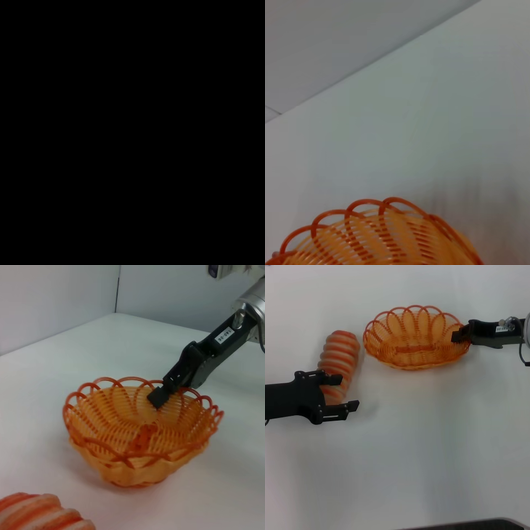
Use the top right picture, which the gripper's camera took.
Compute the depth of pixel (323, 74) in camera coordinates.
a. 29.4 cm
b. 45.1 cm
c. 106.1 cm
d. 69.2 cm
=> b. 45.1 cm
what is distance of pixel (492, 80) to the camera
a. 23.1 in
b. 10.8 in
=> b. 10.8 in
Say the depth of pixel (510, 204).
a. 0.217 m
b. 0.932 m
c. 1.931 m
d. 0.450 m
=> a. 0.217 m
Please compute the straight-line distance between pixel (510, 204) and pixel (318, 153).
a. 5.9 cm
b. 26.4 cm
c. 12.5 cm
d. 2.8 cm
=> b. 26.4 cm
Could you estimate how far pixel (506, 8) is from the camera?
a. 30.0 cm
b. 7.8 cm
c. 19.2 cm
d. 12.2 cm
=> a. 30.0 cm
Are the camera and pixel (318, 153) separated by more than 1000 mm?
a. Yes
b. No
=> b. No
